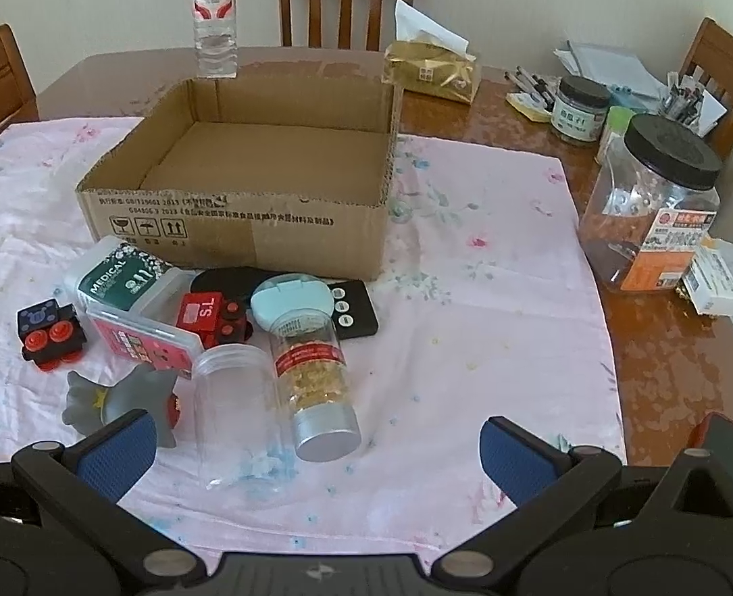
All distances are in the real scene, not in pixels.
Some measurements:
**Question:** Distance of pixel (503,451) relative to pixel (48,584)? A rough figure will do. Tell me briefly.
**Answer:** They're about 106 mm apart.

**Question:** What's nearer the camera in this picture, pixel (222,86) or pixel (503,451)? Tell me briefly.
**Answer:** Pixel (503,451) is in front.

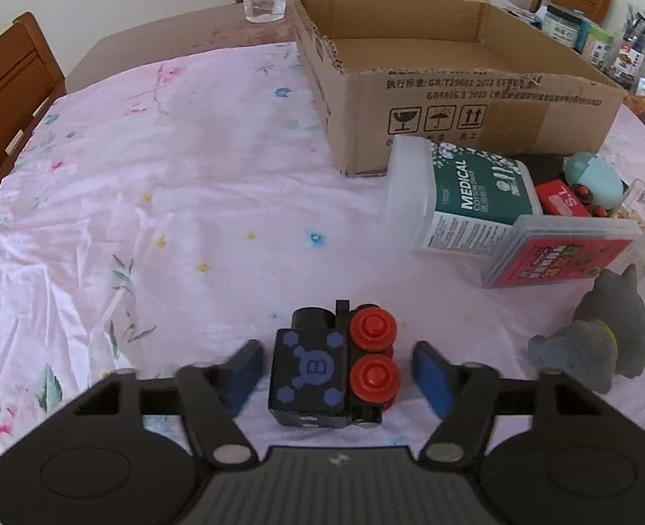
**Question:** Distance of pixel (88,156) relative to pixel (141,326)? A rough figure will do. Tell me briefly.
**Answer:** They're about 186 mm apart.

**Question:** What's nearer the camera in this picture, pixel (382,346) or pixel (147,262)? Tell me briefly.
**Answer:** Pixel (382,346) is in front.

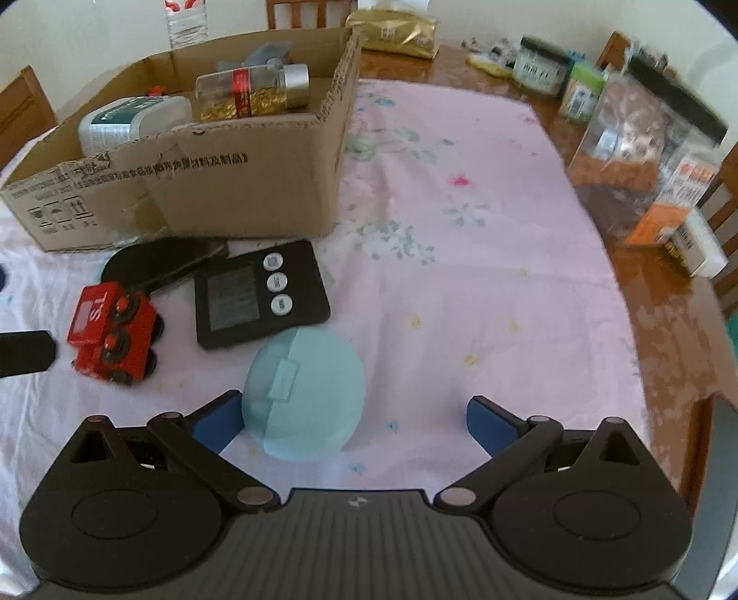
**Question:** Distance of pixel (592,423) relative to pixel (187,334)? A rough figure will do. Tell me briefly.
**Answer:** They're about 220 mm apart.

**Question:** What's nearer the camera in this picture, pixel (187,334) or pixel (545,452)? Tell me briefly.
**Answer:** Pixel (545,452) is in front.

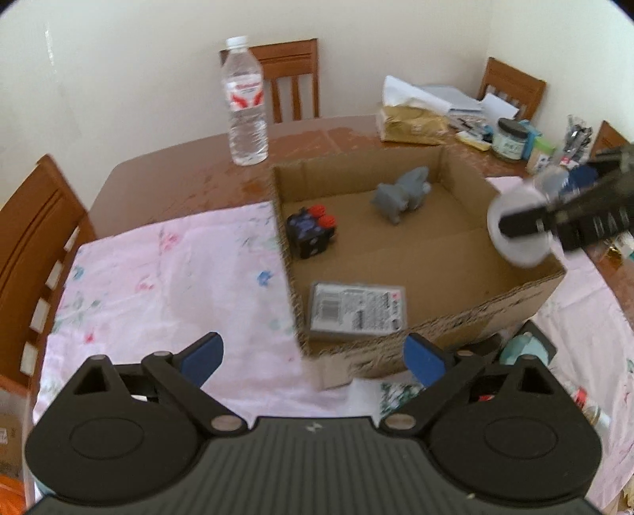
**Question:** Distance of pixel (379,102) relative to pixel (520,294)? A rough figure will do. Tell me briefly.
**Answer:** They're about 1309 mm apart.

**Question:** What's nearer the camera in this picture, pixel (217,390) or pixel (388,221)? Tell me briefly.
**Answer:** Pixel (217,390) is in front.

